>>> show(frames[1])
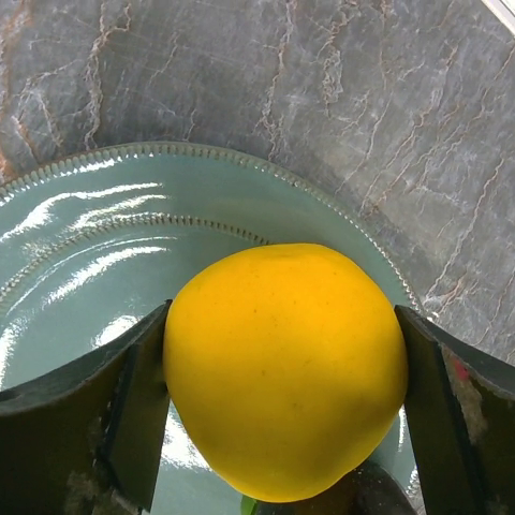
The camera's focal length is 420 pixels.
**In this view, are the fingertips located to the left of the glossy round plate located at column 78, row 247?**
no

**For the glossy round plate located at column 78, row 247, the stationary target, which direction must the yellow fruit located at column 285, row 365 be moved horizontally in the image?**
left

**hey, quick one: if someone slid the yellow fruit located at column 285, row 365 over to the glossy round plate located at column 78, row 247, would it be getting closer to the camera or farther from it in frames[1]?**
farther

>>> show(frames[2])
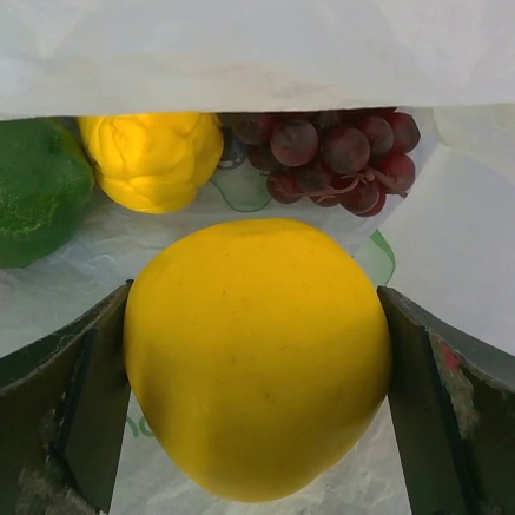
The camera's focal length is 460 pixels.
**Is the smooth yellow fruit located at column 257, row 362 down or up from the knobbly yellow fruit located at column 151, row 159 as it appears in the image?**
down

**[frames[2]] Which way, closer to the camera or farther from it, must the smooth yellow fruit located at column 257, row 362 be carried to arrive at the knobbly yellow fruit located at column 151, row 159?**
farther

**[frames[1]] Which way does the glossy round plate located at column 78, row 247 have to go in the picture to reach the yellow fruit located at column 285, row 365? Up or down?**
down

